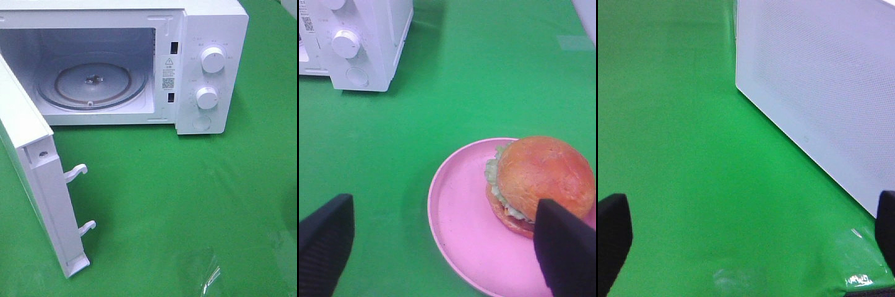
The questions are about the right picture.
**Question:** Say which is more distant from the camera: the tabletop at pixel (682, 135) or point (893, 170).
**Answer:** The tabletop at pixel (682, 135)

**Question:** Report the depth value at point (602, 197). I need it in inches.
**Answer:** Roughly 15.0in

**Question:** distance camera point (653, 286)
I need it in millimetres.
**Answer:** Roughly 324mm

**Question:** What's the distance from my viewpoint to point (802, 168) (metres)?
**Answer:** Roughly 0.421m

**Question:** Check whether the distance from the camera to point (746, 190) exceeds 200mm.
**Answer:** Yes

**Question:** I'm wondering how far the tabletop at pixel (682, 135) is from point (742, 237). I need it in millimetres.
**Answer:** Roughly 176mm

